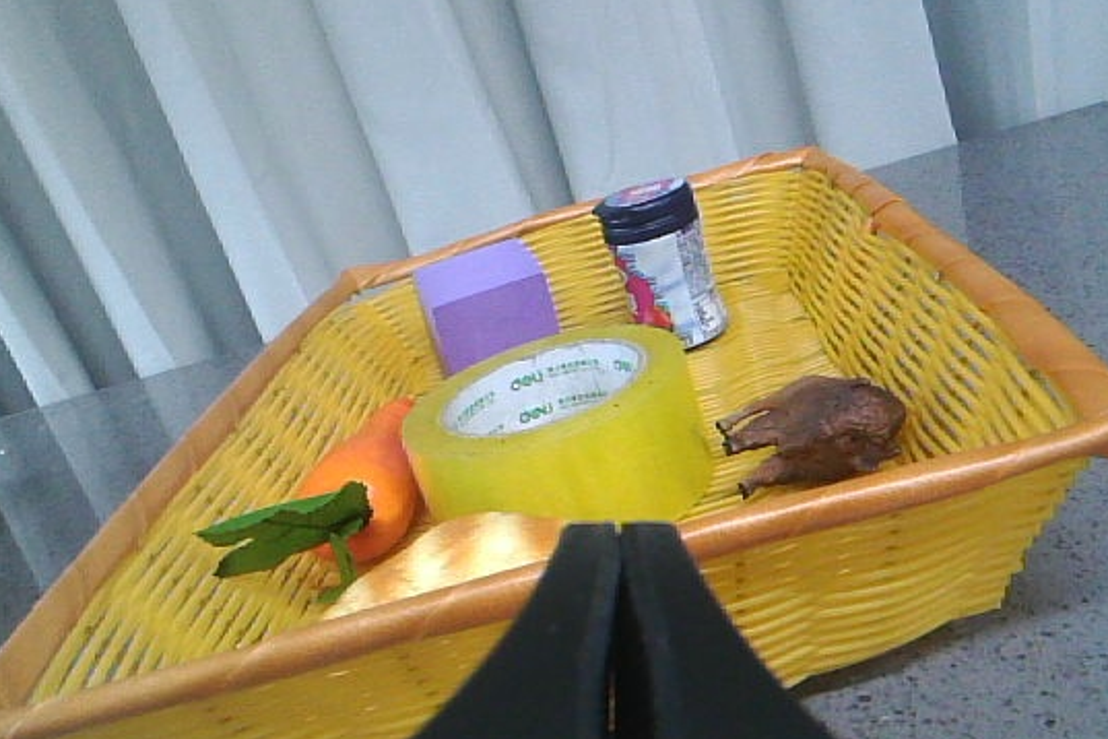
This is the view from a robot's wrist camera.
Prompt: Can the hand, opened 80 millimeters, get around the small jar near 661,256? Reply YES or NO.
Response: YES

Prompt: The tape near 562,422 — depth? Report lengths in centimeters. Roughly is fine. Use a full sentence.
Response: The tape near 562,422 lies at roughly 34 centimeters from the camera.

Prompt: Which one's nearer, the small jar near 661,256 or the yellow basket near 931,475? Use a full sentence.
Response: In the comparison between the small jar near 661,256 and the yellow basket near 931,475, the closer to the camera is the yellow basket.

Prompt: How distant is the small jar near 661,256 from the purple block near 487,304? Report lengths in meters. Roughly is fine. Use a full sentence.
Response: Taking depth into account, the purple block near 487,304 and the small jar near 661,256 are 0.09 meters apart.

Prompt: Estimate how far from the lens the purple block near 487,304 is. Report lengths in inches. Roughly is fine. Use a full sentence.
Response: The distance between the lens and the purple block near 487,304 is 19 inches.

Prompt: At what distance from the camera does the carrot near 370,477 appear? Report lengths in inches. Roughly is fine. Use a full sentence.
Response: The z-distance from the camera to the carrot near 370,477 is 15 inches.

